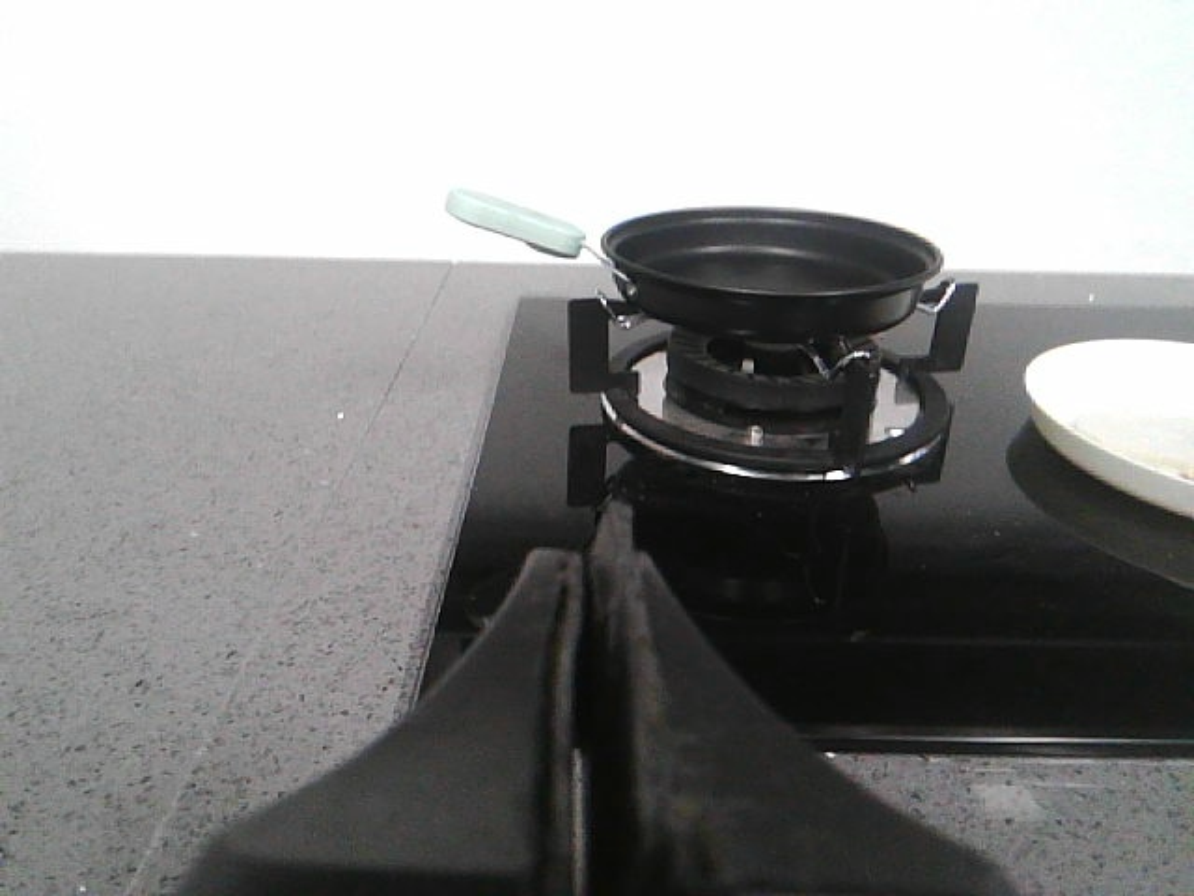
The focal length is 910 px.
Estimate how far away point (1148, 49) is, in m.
0.673
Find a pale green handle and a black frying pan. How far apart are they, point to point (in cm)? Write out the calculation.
Pale green handle: at (549, 234), depth ~ 40.7 cm
Black frying pan: at (769, 275), depth ~ 51.0 cm
Difference across the image ~ 11.7 cm
Depth difference = 51.0 - 40.7 = 10.3 cm
Distance = sqrt(difference across the image**2 + depth difference**2) = sqrt(11.7**2 + 10.3**2) = 15.6 cm
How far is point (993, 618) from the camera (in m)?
0.331
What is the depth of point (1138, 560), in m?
0.365
